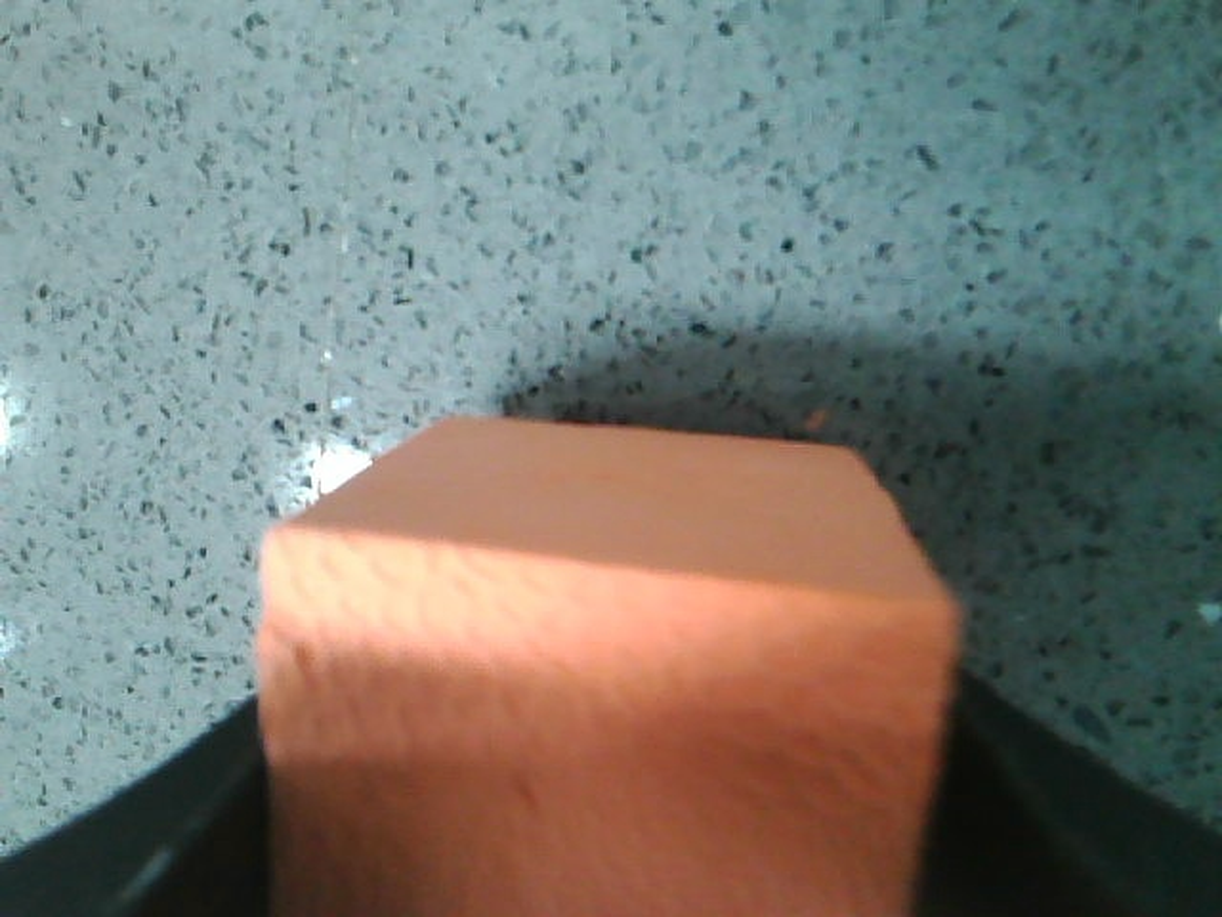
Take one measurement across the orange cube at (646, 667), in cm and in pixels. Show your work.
Physical span ≈ 6.3 cm
Endpoints: (258, 667), (955, 667)
Span in pixels = 955 - 258 = 697 px
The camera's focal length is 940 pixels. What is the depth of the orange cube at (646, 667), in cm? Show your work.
Distance from the camera = focal length × physical span / span in pixels = 940 × 6.3 / 697 = 8.5 cm
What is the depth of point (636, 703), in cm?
8.3
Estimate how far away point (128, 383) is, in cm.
16.6
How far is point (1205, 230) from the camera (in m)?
0.125
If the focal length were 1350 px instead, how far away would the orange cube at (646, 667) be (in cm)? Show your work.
Distance from the camera = focal length × physical span / span in pixels = 1350 × 6.3 / 697 = 12.2 cm
